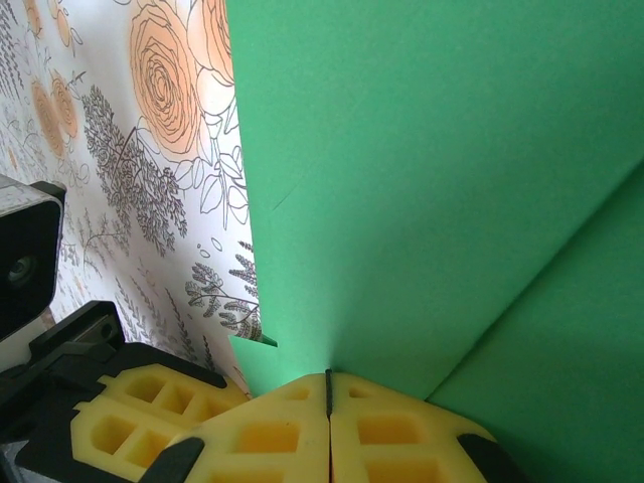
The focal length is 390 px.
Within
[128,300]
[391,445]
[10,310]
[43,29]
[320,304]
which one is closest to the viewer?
[391,445]

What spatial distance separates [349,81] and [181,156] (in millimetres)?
68

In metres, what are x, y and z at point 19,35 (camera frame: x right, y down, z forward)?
(-0.153, -0.103, 0.195)

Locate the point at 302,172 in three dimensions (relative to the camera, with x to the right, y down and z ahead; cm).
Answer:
(-0.4, -1.3, 7.7)

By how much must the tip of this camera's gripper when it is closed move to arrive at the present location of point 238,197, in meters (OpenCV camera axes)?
(-0.023, -0.046, 0.005)

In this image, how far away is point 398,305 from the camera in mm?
70

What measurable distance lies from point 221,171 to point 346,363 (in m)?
0.056

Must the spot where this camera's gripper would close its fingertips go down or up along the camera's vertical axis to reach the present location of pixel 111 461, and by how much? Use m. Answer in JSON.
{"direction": "down", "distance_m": 0.023}

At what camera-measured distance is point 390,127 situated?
60mm

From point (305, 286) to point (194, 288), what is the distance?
0.216 feet

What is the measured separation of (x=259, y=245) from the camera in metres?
0.097

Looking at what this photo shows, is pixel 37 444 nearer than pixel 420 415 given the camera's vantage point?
No

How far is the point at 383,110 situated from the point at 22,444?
126 millimetres

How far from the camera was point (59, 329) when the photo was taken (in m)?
0.148

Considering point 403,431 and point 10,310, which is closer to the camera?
point 403,431

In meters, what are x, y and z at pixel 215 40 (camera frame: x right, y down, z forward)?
(-0.024, -0.044, 0.085)

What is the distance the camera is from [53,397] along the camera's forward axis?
0.120 meters

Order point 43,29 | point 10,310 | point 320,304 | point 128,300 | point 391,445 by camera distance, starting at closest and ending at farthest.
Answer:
point 391,445
point 320,304
point 10,310
point 43,29
point 128,300

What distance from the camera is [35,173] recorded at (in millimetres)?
284

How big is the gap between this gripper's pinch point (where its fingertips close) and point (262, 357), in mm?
26

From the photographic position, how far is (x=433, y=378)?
2.79 inches

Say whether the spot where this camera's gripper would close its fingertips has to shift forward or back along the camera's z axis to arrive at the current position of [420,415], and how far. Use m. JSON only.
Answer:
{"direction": "back", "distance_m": 0.024}

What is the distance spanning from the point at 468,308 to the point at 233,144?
2.49 inches

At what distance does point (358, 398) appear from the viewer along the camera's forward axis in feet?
0.248

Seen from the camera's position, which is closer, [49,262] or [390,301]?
[390,301]

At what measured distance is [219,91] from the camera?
9.0 cm
